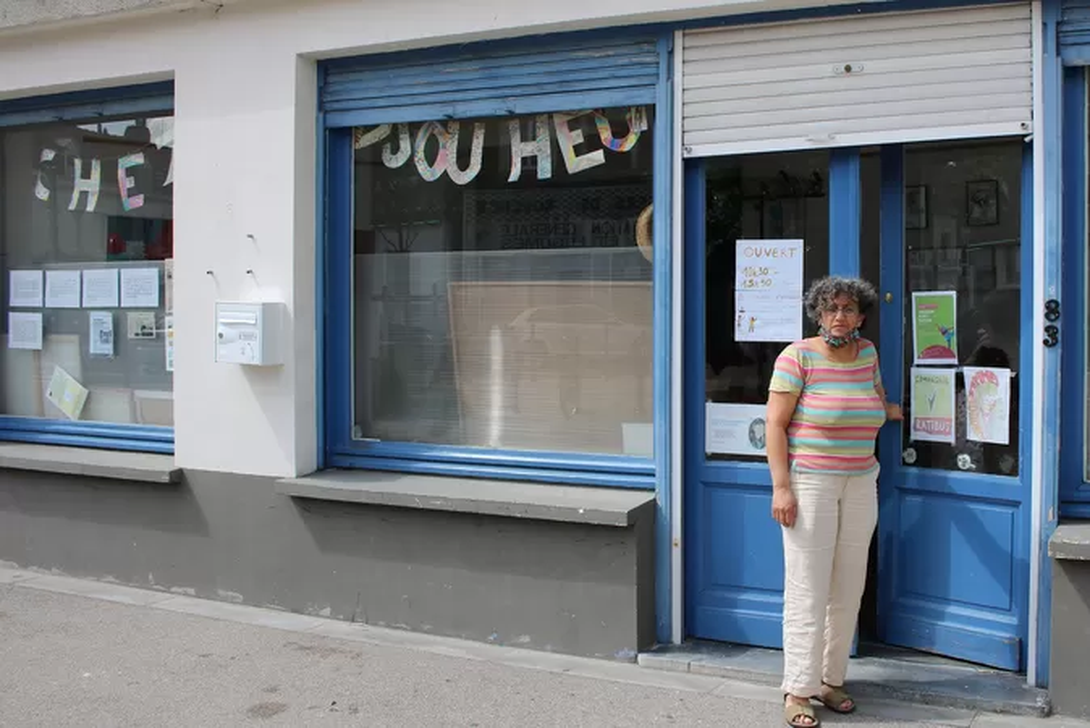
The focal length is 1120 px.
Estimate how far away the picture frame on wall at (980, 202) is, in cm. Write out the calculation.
Edge pixels: (982, 179), (982, 226)
Real size ≈ 21.0 cm
Size in the image = 226 − 179 = 47 px
Distance from the camera = focal length × real size ÷ size in the image = 1120 × 21.0 ÷ 47 = 500.4 cm
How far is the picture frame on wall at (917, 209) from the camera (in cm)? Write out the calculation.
Edge pixels: (916, 184), (917, 229)
Real size ≈ 20.8 cm
Size in the image = √((917 − 916)² + (229 − 184)²) = 45 px
Distance from the camera = focal length × real size ÷ size in the image = 1120 × 20.8 ÷ 45 = 517.7 cm
